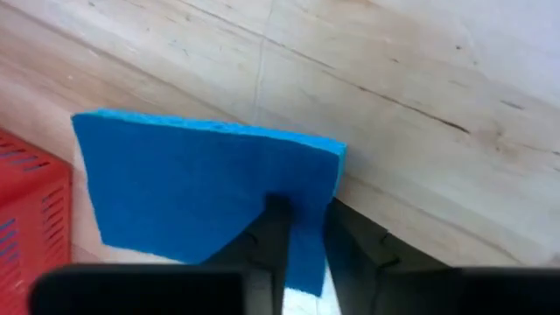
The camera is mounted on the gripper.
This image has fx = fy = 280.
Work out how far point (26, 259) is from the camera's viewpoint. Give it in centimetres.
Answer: about 13.0 cm
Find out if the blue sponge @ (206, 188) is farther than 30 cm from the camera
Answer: no
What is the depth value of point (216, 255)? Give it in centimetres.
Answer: about 6.3 cm
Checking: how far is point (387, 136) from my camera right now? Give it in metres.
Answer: about 0.093 m
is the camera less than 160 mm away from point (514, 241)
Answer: yes
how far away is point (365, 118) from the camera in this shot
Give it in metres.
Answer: about 0.093 m
